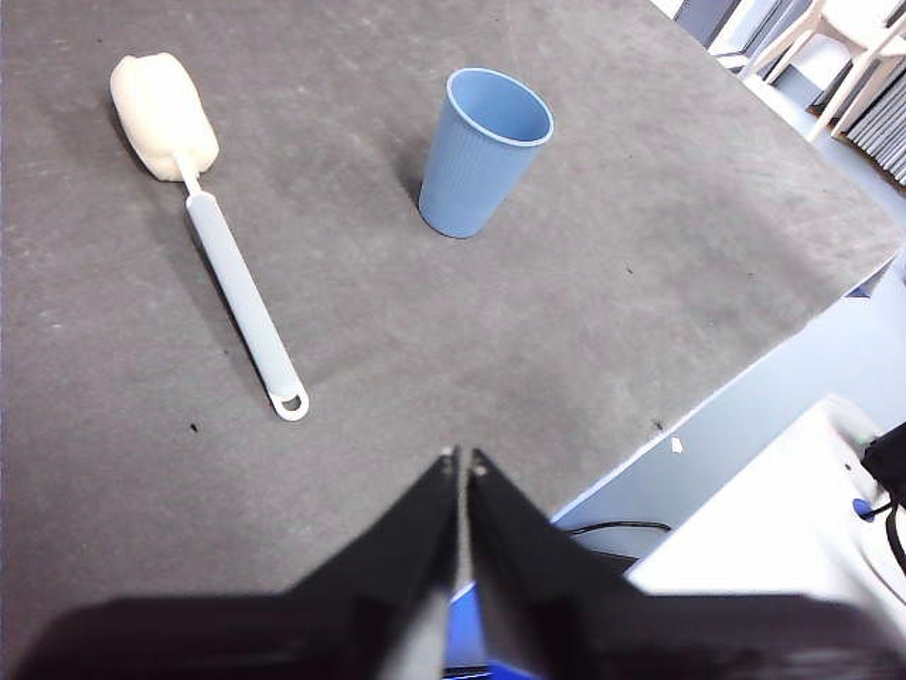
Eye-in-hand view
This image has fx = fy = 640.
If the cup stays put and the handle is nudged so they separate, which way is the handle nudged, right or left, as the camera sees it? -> Left.
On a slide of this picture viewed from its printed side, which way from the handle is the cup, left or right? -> Right.
